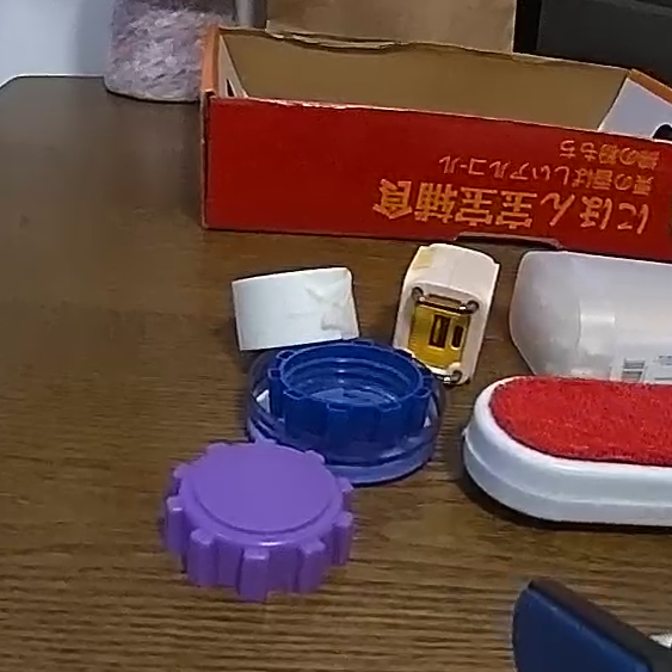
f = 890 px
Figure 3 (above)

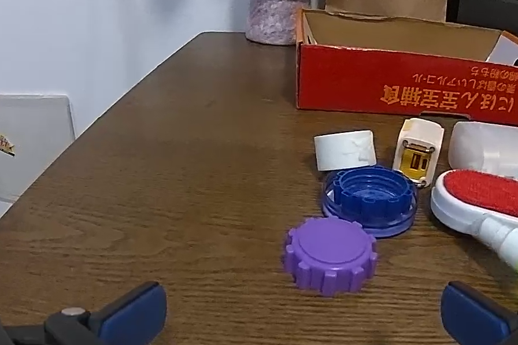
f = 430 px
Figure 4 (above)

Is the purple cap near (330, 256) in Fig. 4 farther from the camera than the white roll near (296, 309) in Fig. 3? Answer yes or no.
No

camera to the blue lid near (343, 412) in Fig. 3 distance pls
26.7 cm

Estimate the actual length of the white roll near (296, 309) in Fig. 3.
4.4 cm

